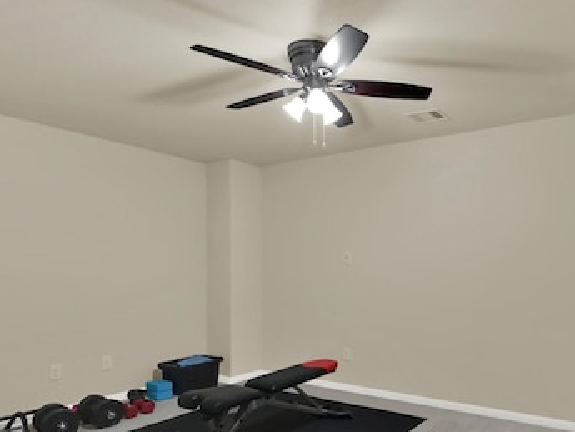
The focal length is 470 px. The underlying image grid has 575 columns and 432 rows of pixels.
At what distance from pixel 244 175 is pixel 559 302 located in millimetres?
3464

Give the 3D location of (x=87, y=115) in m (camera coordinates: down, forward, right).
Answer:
(-0.72, 4.02, -1.43)

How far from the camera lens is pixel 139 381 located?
187 inches

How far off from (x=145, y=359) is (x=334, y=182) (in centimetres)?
252

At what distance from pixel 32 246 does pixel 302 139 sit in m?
2.34

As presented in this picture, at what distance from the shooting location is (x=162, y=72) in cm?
304

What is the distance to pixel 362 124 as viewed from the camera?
385cm

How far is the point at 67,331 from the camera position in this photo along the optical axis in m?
4.36

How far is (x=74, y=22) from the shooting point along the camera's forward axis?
100 inches

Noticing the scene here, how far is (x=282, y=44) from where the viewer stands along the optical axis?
2.56 metres

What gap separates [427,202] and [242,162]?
215cm

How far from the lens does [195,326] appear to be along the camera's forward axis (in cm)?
528

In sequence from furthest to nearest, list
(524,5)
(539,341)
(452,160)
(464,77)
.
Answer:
(452,160)
(539,341)
(464,77)
(524,5)

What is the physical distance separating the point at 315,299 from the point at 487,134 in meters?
2.35

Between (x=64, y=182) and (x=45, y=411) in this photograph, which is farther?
(x=64, y=182)

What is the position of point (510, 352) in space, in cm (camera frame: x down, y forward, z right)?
(110, 344, 180)

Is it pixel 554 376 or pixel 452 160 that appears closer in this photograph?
pixel 554 376

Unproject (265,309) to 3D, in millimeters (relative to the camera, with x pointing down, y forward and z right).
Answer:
(1061, 5359, -203)

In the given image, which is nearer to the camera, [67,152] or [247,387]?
[247,387]

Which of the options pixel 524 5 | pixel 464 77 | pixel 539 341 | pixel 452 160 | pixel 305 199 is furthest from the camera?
pixel 305 199

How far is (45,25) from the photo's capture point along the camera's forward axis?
8.55 ft

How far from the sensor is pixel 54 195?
14.5 feet

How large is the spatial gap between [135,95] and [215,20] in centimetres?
125
